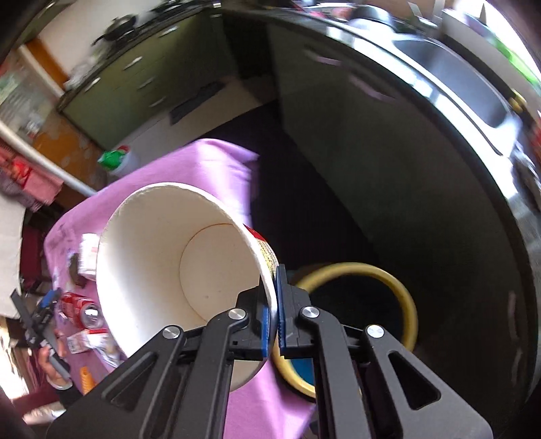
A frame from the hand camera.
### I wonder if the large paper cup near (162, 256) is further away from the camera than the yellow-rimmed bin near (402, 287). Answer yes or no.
No.

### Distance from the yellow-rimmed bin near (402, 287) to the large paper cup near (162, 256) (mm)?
About 311 millimetres.

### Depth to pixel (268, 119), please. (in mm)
It's about 1174 millimetres away.

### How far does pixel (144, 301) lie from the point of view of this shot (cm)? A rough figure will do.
Roughly 14 centimetres.

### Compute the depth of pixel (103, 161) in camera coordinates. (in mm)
Approximately 1037 millimetres.

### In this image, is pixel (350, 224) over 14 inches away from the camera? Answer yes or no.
Yes.

